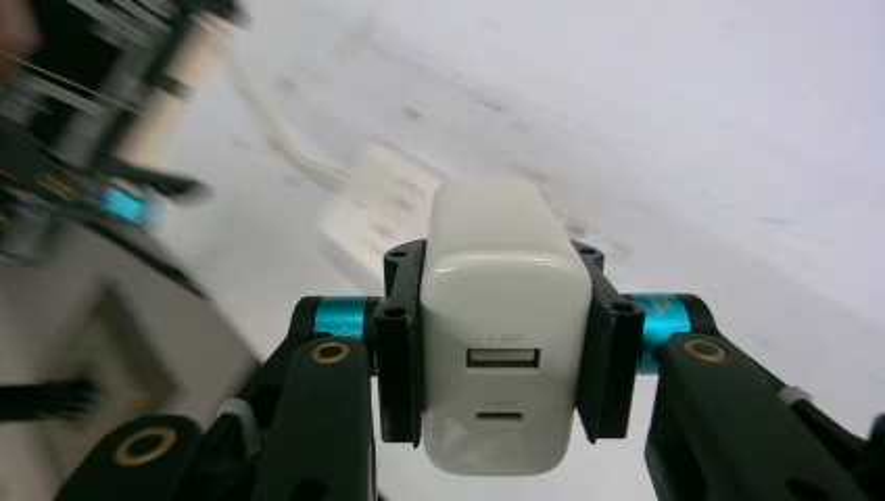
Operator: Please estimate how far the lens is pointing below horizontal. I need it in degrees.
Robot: 61
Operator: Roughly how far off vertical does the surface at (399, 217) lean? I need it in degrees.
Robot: 89
